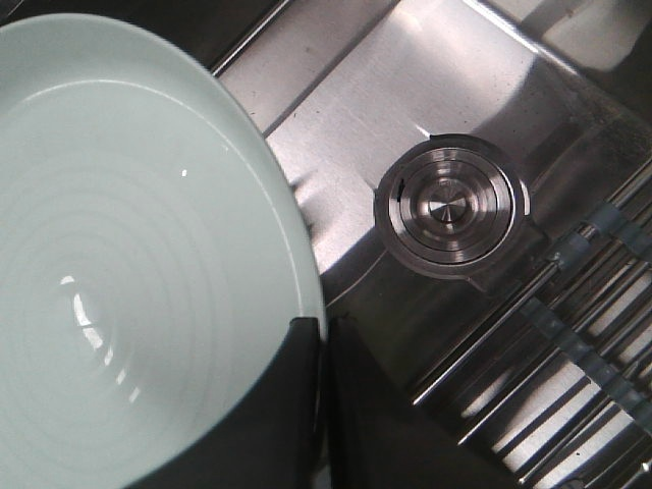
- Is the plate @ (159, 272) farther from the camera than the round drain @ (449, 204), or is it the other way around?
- the round drain
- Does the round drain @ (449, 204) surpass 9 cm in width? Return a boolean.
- true
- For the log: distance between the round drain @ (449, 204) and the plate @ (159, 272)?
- 358 mm
